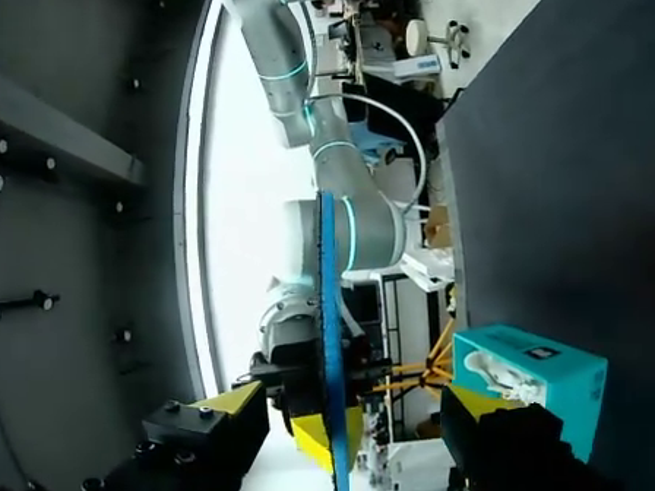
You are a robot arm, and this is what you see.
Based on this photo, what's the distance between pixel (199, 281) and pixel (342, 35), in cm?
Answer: 322.2
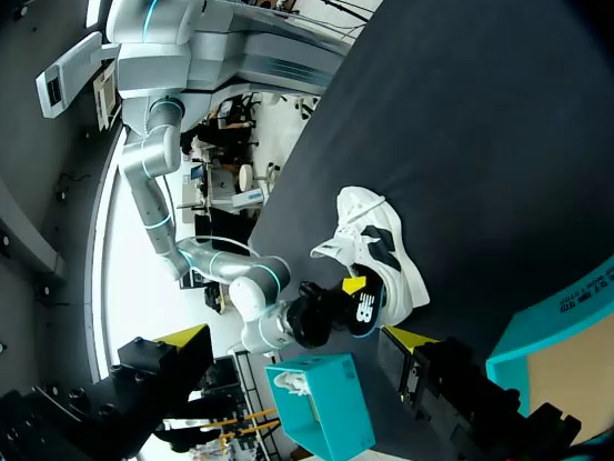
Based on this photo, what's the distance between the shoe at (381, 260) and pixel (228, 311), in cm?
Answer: 317.5
